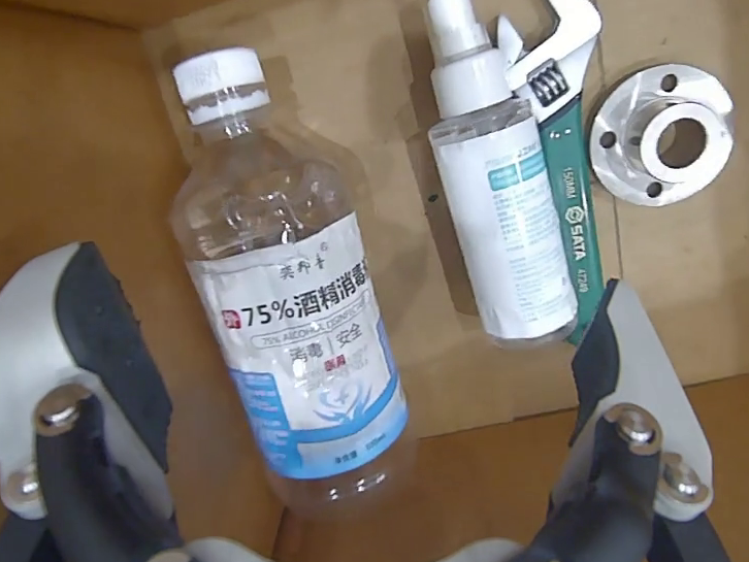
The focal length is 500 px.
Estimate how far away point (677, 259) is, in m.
0.234
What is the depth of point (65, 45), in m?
0.170
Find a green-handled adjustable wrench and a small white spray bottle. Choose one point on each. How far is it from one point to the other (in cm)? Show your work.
Green-handled adjustable wrench: at (548, 75), depth ~ 20.1 cm
Small white spray bottle: at (484, 140), depth ~ 19.7 cm
Gap in the image plane ~ 4.0 cm
Depth gap = 20.1 - 19.7 = 0.4 cm
Total distance = sqrt(gap in the image plane**2 + depth gap**2) = sqrt(4.0**2 + 0.4**2) = 4.0 cm
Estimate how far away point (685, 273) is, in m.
0.236
